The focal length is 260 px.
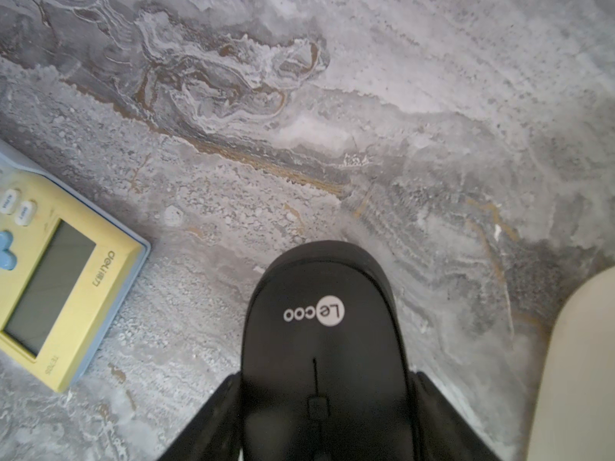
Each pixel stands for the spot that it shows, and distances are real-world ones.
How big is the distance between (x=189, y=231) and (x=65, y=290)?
0.059 meters

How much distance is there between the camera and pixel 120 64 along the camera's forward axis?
0.474ft

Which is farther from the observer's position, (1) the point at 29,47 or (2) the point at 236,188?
(1) the point at 29,47

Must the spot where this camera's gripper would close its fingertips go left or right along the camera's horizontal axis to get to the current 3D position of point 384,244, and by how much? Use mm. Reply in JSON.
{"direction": "right", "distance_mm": 30}

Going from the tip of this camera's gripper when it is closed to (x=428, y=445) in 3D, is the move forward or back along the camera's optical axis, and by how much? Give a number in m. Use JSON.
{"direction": "back", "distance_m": 0.020}

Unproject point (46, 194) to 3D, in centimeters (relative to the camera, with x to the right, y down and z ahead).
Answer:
(-12.2, -1.6, 13.0)

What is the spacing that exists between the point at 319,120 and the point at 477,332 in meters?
0.119

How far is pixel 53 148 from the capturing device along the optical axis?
0.488 ft

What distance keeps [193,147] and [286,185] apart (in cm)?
5.2

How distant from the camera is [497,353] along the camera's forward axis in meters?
0.111

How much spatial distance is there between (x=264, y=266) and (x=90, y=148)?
4.33 inches

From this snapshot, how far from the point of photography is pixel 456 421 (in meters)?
0.064

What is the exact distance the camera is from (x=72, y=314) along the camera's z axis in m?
0.127

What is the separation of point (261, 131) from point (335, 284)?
8.4 centimetres

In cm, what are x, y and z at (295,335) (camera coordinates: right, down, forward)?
(-0.4, 3.3, 8.6)

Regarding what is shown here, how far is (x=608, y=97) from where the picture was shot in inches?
4.24

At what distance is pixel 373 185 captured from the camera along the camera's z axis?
122mm

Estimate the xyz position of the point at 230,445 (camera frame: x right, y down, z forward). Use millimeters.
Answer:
(-24, 63, 81)

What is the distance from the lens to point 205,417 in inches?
2.84

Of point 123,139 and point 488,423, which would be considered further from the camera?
point 123,139

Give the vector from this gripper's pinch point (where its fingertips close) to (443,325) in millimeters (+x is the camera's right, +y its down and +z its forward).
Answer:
(56, -11, 21)

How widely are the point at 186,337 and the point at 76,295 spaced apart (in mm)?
52

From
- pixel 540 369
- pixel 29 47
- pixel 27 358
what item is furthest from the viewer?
pixel 29 47

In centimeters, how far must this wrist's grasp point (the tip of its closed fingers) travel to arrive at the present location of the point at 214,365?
6.5

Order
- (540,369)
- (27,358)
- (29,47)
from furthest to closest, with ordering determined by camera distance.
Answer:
(29,47), (27,358), (540,369)

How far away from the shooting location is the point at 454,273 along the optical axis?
0.378 feet
